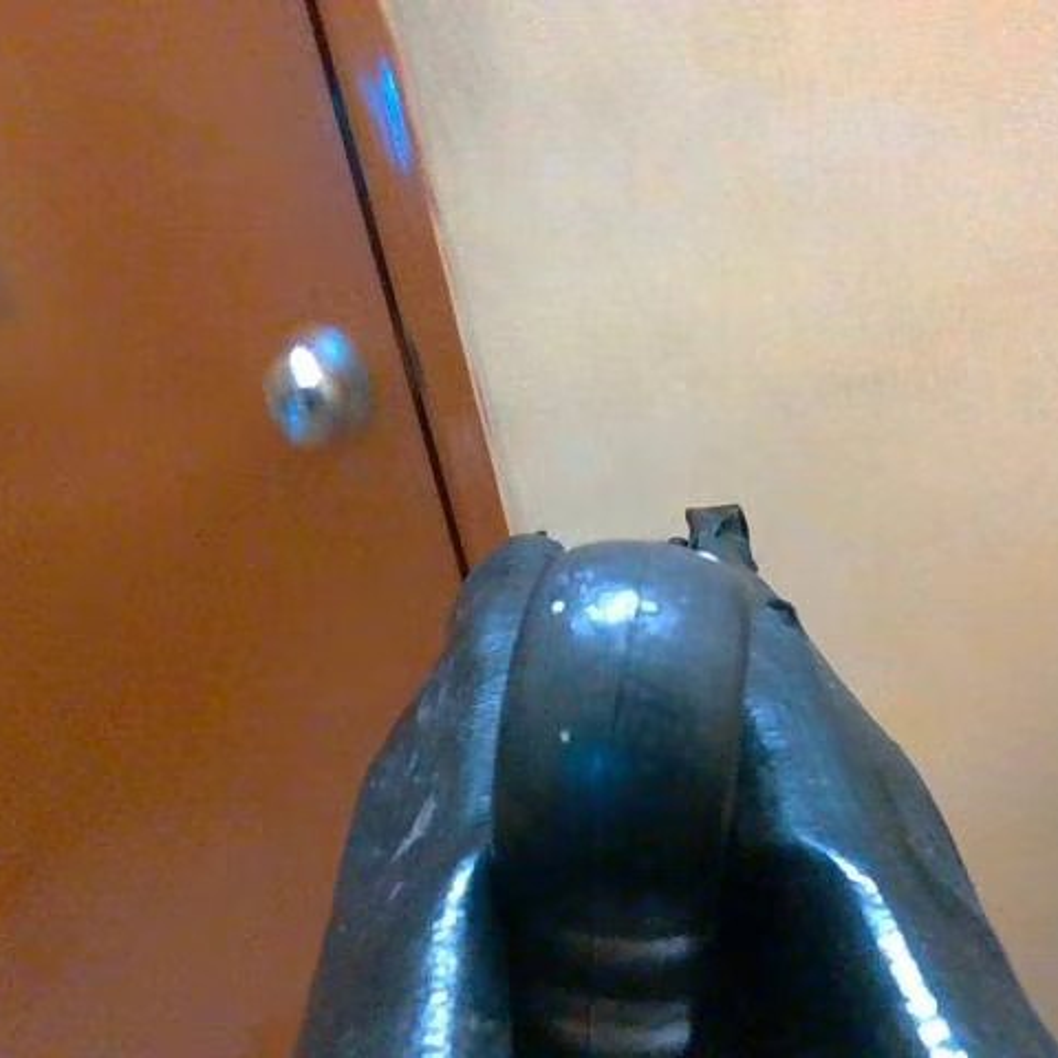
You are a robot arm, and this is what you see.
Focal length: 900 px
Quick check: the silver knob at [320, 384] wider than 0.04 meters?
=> Yep
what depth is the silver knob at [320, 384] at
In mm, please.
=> Around 563 millimeters
